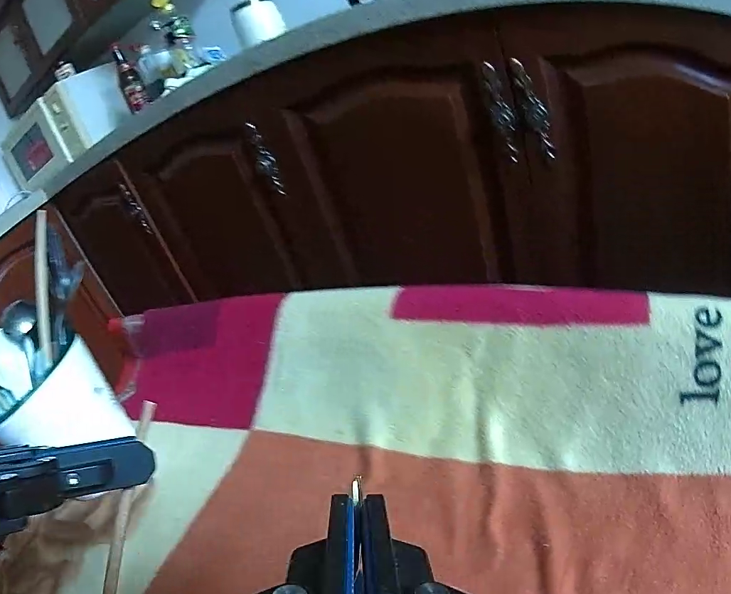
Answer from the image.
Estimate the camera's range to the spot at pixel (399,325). ~281 mm
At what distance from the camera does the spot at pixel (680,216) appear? ~507 mm
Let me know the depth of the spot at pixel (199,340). ~370 mm
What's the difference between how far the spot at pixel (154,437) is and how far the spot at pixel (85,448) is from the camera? ~193 mm
